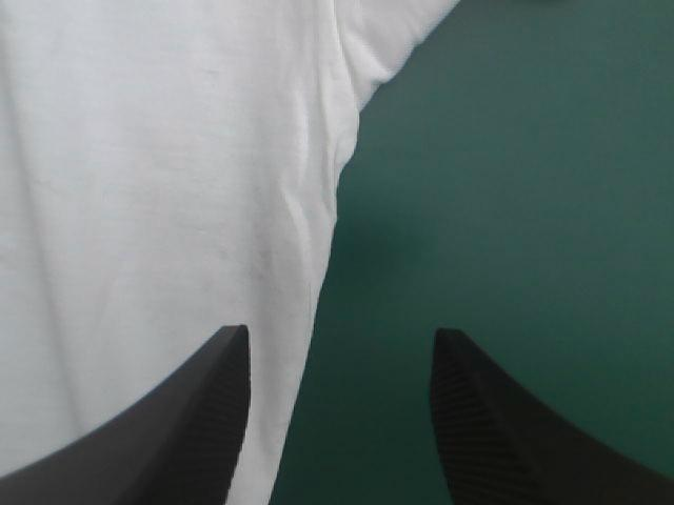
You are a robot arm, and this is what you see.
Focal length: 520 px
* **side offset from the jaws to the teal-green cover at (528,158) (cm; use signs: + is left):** -7.1
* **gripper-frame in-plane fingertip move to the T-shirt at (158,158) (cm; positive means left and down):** [6.5, -3.0]
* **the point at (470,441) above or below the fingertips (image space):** below
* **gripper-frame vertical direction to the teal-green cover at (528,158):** up
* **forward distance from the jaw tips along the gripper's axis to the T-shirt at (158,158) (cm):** 8.1
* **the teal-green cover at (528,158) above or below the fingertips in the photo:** above
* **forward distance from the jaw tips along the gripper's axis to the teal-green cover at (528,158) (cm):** 9.2
